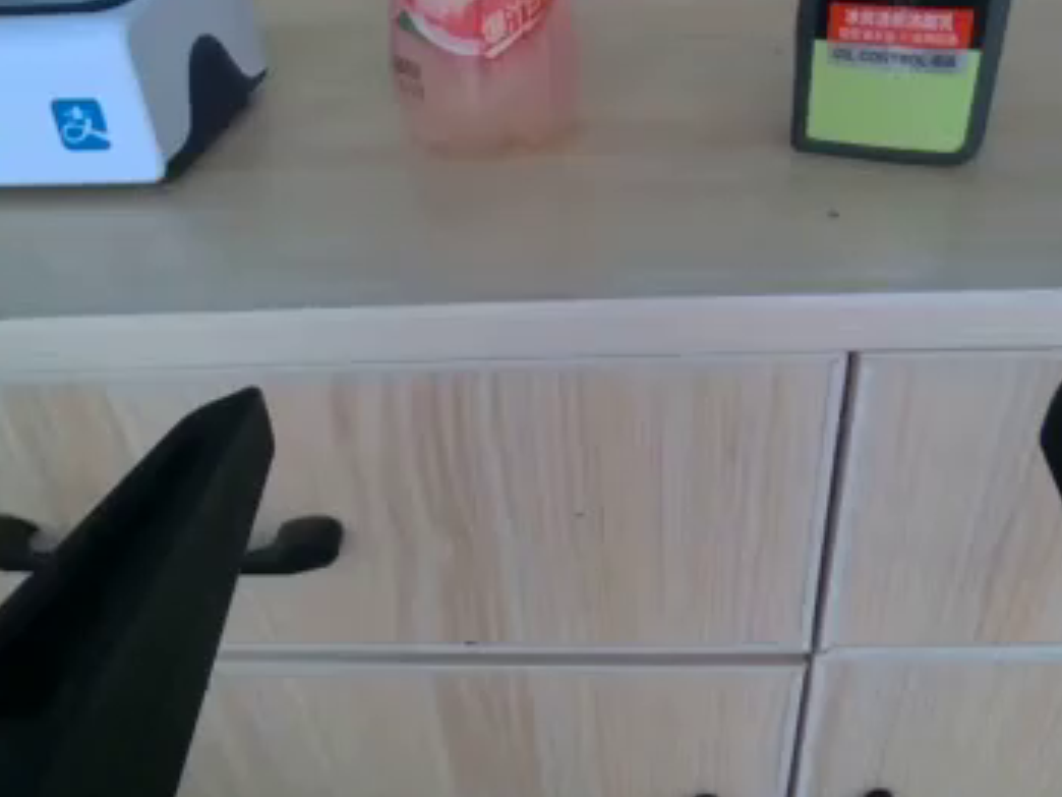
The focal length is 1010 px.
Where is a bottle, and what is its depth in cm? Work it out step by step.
Pixel: (483, 35)
Endpoints: (390, 32), (570, 25)
Span in the image = sqrt((570 - 390)^2 + (32 - 25)^2) = 180 px
Physical span ≈ 6.2 cm
Depth = focal length * physical span / span in the image = 1010 * 6.2 / 180 = 34.8 cm
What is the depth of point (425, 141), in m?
0.37
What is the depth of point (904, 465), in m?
0.34
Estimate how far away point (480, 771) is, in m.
0.45
